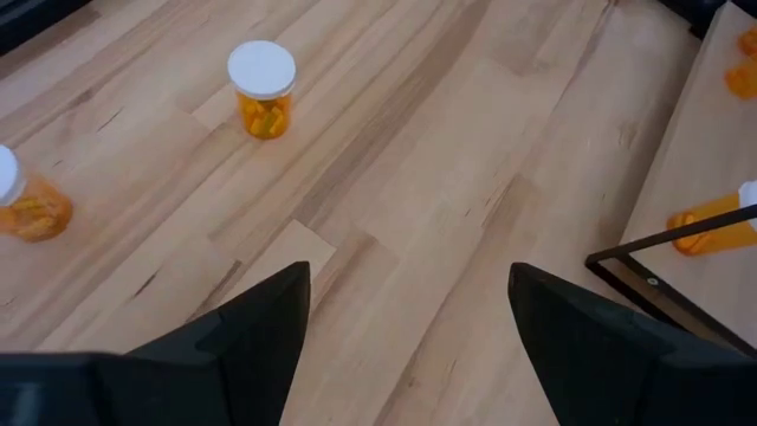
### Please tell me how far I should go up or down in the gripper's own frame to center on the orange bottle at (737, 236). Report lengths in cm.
5.7 down

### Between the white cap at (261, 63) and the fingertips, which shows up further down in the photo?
The fingertips.

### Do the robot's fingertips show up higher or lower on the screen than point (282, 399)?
Higher.

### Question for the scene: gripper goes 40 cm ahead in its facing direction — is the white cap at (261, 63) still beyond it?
No.

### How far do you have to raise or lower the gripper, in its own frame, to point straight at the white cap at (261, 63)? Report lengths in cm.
6.5 up

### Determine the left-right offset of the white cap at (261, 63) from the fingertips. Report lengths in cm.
9.3 to the left

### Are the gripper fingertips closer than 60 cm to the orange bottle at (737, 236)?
Yes.

